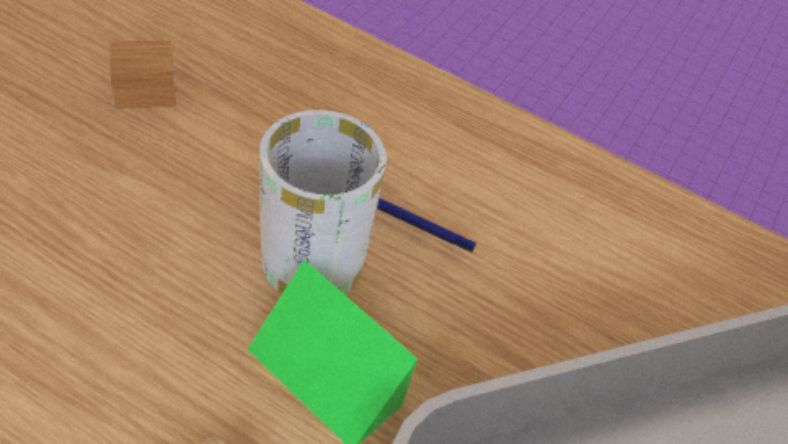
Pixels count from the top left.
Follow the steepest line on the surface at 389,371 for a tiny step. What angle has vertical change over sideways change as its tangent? 51 deg
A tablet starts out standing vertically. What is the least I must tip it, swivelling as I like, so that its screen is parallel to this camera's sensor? 48 deg
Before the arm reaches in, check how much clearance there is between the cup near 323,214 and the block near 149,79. 10.4 centimetres
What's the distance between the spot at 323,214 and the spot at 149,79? 16.4 centimetres
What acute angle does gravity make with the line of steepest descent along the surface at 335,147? 1 deg
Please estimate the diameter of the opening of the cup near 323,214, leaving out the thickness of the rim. 4.7 centimetres
